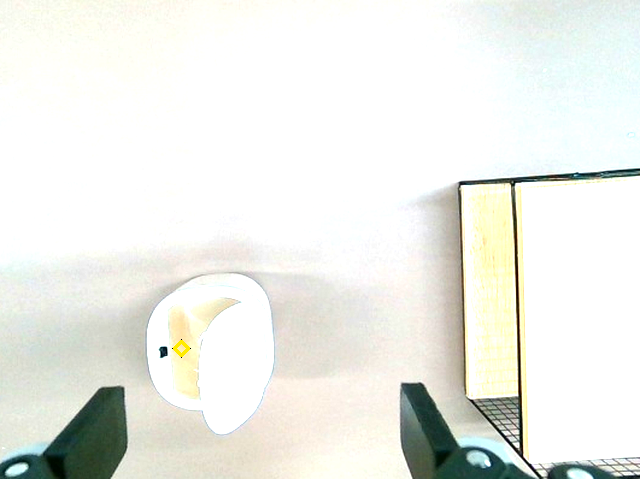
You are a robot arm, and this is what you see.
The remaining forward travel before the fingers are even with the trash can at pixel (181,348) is 33.2 centimeters.
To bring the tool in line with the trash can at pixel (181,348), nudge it left.
